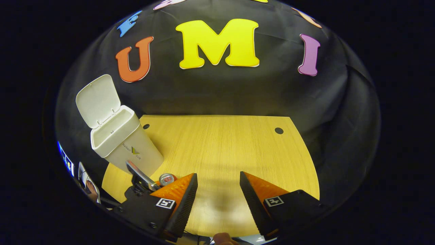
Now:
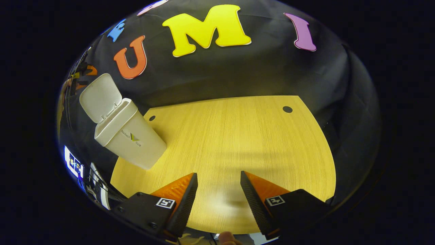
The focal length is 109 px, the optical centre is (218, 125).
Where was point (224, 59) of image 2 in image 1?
[228, 78]
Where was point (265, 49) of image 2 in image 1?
[269, 73]
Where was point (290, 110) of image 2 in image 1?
[281, 131]
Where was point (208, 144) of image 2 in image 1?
[206, 160]
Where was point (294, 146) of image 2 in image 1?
[283, 164]
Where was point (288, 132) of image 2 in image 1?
[278, 151]
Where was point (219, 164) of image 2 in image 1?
[217, 179]
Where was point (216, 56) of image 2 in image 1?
[222, 74]
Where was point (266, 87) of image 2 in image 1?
[262, 107]
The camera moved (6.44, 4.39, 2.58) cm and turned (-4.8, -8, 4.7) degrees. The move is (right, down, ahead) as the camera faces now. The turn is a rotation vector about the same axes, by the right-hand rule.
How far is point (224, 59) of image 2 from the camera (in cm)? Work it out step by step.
Match in image 1: (228, 78)
Lens distortion: too large to triangulate
Depth ≈ 41.0 cm
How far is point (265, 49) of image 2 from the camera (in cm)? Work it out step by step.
Match in image 1: (269, 73)
Lens distortion: too large to triangulate
Depth ≈ 33.7 cm
